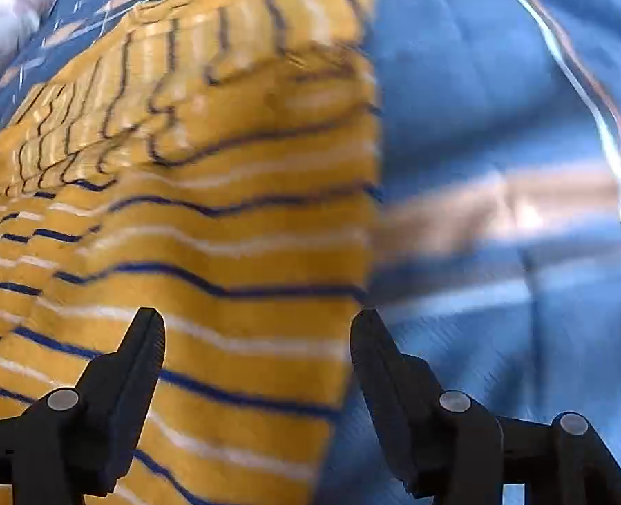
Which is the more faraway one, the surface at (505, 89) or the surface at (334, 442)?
the surface at (505, 89)
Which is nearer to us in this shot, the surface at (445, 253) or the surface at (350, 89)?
the surface at (445, 253)
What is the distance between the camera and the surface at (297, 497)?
approx. 0.129 meters
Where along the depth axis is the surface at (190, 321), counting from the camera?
approx. 0.162 meters
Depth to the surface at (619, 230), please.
approx. 0.120 meters
